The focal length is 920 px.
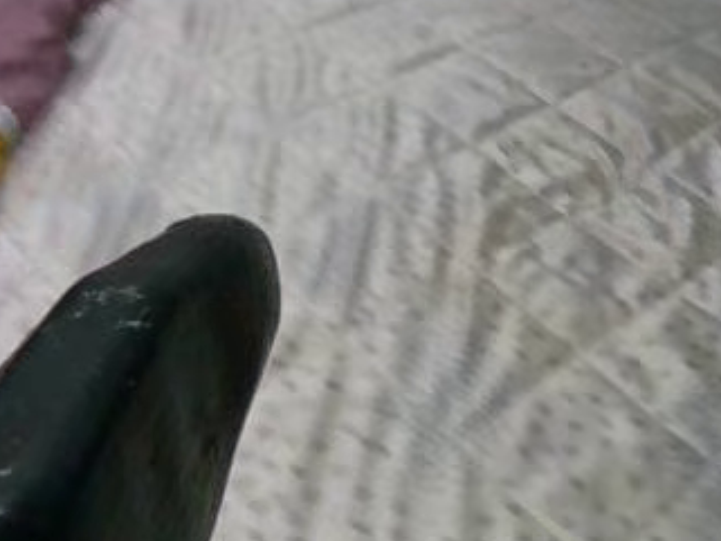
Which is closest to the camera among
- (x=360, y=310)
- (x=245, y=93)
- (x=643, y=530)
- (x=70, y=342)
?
(x=70, y=342)

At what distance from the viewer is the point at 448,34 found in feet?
2.505

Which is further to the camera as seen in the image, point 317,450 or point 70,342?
point 317,450

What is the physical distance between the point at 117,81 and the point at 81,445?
66.1 centimetres

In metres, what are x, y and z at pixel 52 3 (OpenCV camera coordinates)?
(-0.228, -0.201, 0.718)

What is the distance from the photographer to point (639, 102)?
0.712 meters

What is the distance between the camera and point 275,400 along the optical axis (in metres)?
0.502

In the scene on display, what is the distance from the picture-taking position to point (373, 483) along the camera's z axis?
468mm

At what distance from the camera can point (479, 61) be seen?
29.11 inches

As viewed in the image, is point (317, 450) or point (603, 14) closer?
point (317, 450)

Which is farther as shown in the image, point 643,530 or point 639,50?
point 639,50

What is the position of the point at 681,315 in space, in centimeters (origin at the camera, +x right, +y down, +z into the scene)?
(20.0, 2.9, 55.1)

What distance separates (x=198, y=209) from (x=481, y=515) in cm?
26.8

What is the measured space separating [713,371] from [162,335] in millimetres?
502

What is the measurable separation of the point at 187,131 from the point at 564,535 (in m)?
0.377

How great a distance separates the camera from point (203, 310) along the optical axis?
84 millimetres

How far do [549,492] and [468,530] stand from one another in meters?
0.047

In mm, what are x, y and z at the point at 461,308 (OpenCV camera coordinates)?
(62, 23, 551)

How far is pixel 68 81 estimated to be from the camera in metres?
0.687

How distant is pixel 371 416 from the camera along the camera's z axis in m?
0.496

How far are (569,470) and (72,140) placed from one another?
39.3 centimetres

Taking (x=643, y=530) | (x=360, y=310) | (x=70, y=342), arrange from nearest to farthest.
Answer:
(x=70, y=342), (x=643, y=530), (x=360, y=310)

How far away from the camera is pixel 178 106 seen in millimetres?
675
